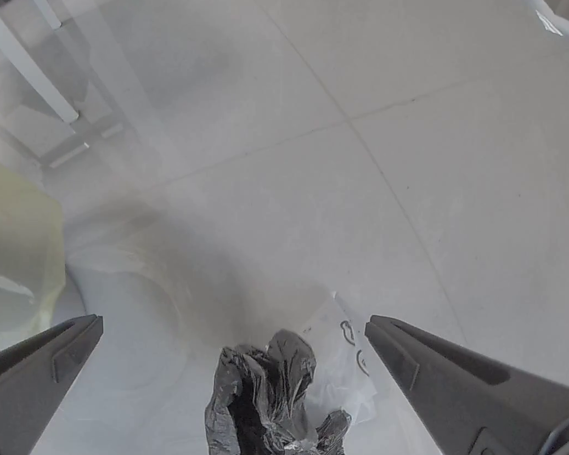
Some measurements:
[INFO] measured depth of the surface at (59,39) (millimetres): 409
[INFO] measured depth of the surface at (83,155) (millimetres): 323
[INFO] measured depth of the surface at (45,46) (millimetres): 403
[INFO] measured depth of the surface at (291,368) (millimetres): 124
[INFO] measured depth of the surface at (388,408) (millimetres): 256
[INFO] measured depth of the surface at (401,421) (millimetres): 252
